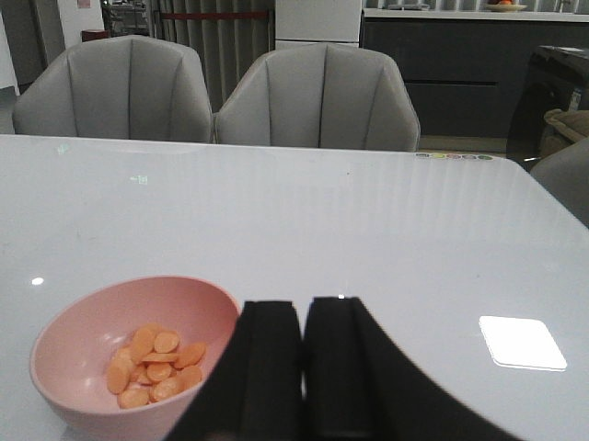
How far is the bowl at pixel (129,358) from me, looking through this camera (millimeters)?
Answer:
317
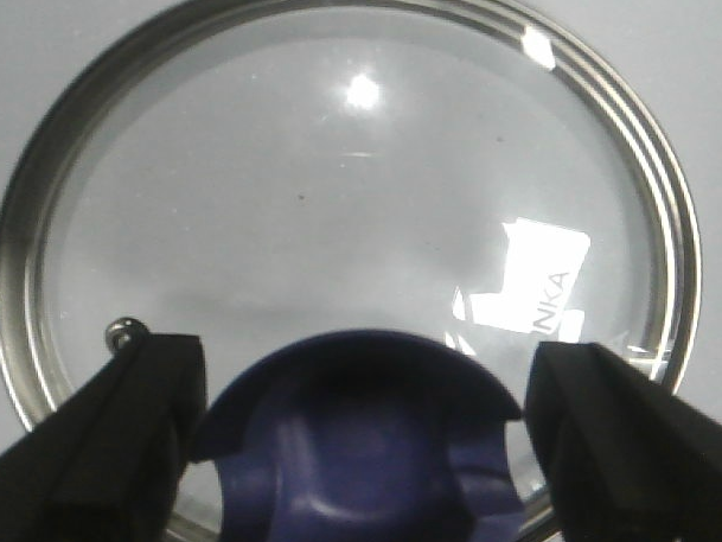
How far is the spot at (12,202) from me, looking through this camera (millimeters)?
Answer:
135
